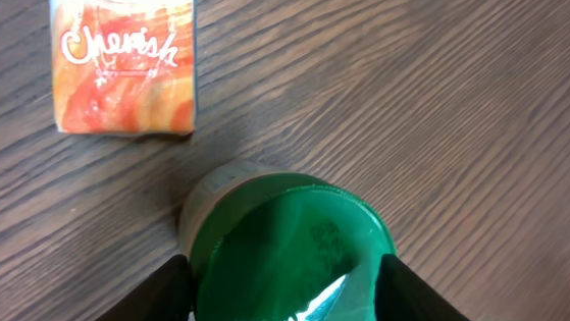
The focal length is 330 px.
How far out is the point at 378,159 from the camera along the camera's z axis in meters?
0.204

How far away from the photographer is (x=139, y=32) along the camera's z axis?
13.0cm

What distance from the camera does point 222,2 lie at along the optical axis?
0.167 metres

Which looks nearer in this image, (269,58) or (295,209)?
(295,209)

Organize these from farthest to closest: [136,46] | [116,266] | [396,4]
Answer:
1. [396,4]
2. [116,266]
3. [136,46]

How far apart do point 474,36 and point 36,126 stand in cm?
26.1

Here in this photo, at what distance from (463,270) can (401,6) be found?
0.184m

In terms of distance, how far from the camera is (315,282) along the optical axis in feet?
0.307

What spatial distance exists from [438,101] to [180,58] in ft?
0.540

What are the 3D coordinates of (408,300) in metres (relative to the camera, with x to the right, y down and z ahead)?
(0.026, 0.030, 0.071)

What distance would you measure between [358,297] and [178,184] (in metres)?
0.106

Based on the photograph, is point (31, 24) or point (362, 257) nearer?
point (362, 257)

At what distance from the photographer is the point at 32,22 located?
0.461ft

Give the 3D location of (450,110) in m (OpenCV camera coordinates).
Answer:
(0.110, -0.033, 0.220)

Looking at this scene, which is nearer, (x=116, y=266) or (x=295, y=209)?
(x=295, y=209)

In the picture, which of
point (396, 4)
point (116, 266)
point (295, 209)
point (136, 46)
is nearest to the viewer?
point (295, 209)

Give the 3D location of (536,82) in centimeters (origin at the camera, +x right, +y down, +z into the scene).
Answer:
(18.7, -5.8, 24.6)

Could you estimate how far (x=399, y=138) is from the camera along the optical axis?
0.683 feet

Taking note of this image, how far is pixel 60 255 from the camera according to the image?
151mm

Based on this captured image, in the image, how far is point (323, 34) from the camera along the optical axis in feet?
0.611

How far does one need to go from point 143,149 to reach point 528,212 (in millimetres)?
274

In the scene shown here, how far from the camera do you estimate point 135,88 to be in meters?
0.132
